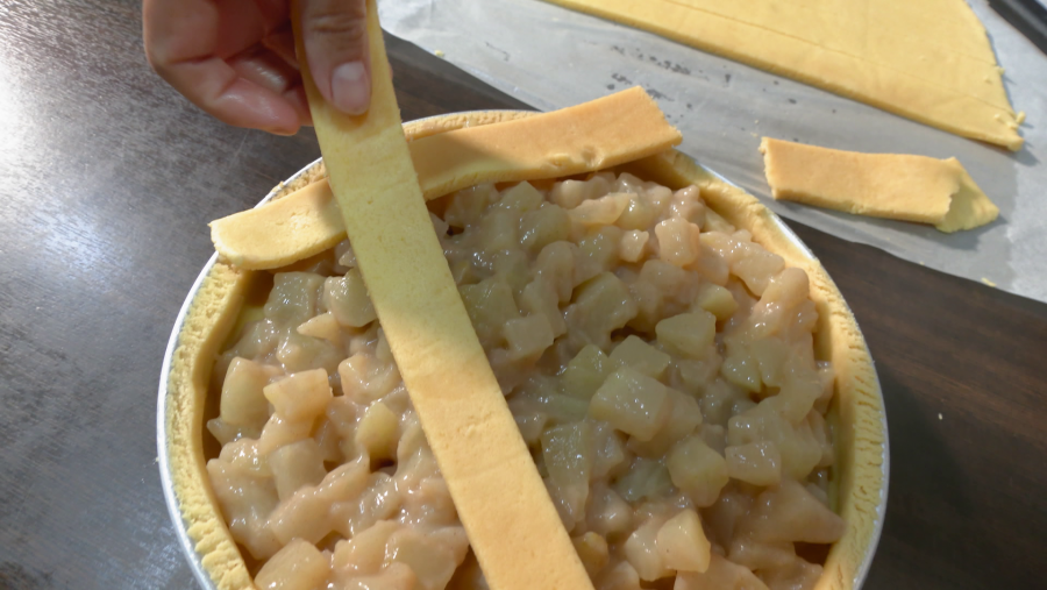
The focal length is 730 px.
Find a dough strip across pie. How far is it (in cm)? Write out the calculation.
Pixel: (458, 171)
Edges: (214, 244), (661, 112)
Apparent size = √((661 − 214)² + (244 − 112)²) = 466 px
Physical size ≈ 14.0 cm
Distance = focal length × physical size / apparent size = 730 × 14.0 / 466 = 21.9 cm
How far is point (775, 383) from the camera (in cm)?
19.4
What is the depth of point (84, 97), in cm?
32.1
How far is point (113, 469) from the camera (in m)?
0.236
